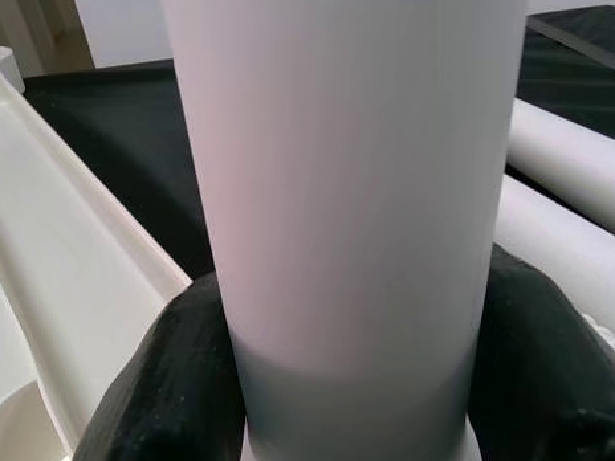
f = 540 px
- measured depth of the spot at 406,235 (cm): 5.5
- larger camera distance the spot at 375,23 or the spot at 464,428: spot at 464,428
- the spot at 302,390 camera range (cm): 6.5
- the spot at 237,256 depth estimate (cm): 6.0
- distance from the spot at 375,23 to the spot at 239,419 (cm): 5.2
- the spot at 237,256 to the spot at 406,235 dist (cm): 1.9
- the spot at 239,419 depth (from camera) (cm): 7.2
